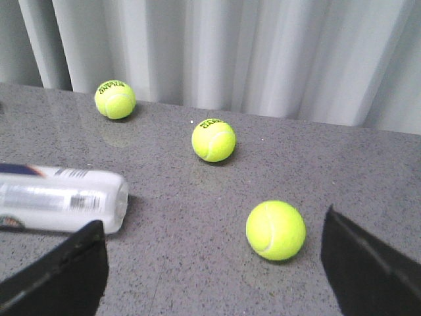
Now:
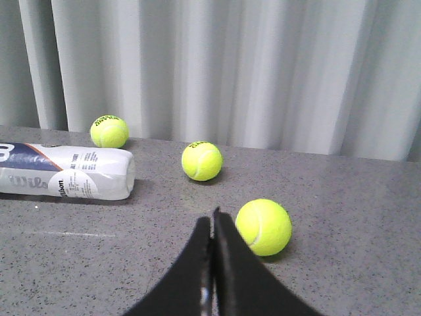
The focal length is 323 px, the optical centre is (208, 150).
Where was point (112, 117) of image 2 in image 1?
[117, 84]
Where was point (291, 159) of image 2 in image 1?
[310, 132]
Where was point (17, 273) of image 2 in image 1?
hidden
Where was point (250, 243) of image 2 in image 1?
[261, 251]
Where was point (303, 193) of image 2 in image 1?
[320, 178]
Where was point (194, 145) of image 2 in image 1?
[205, 125]
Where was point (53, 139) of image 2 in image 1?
[57, 103]
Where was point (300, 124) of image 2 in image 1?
[324, 91]
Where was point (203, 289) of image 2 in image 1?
on the gripper
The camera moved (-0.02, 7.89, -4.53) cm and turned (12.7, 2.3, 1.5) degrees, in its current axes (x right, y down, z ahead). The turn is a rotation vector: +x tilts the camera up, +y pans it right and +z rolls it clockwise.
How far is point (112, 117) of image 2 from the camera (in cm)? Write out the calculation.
In image 1: (117, 84)
Lens distortion: small
With the camera's turn undone = (117, 84) rotated by (-12.7, -2.3, -1.5) degrees = (104, 159)
Shift in y = 159 - 117 = 42 px
Pixels from centre = 159 - 150 = 9 px
Depth = (focal length × move down - pixels from centre × move ahead) / shift = (323 × 7.89 - 9 × (-4.53)) / 42 = (2548.47 - (-40.77)) / 42 = 2589.24 / 42 = 61.6 cm
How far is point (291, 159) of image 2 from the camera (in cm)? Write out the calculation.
In image 1: (310, 132)
Lens distortion: small
With the camera's turn undone = (310, 132) rotated by (-12.7, -2.3, -1.5) degrees = (297, 201)
Shift in y = 201 - 159 = 42 px
Pixels from centre = 201 - 150 = 51 px
Depth = (focal length × move down - pixels from centre × move ahead) / shift = (323 × 7.89 - 51 × (-4.53)) / 42 = (2548.47 - (-231.03)) / 42 = 2779.5 / 42 = 66.2 cm
